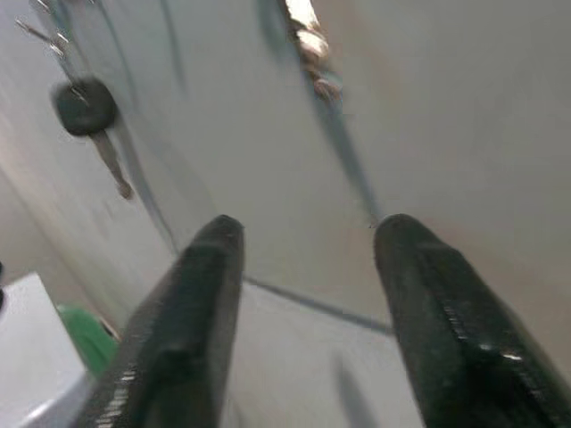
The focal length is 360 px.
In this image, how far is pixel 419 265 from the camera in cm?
7.7

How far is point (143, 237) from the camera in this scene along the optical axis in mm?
323

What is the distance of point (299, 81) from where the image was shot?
4.02 inches

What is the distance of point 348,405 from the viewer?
0.186 meters

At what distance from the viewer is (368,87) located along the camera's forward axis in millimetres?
88

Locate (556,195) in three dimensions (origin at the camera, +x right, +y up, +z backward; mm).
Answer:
(53, 3, -71)

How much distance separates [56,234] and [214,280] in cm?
90.1

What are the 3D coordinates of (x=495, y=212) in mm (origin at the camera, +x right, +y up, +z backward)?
(45, -1, -78)

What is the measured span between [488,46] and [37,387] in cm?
51.3

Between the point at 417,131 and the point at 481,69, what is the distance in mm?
19

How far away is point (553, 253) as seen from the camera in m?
0.073

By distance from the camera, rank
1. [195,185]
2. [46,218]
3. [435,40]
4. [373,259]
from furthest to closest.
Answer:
[46,218], [195,185], [373,259], [435,40]

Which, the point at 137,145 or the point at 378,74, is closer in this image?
the point at 378,74

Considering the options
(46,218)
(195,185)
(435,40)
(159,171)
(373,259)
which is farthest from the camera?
(46,218)

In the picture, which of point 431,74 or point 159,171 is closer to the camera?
point 431,74

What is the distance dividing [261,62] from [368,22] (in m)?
0.039

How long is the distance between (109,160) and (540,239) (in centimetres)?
25.0

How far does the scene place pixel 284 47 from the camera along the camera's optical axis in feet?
0.327

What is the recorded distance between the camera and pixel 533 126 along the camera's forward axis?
0.068 meters

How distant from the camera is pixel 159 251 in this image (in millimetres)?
306

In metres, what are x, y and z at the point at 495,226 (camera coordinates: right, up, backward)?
(0.046, -0.004, -0.079)

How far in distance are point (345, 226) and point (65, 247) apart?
2.781 ft

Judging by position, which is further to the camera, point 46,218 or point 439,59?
point 46,218
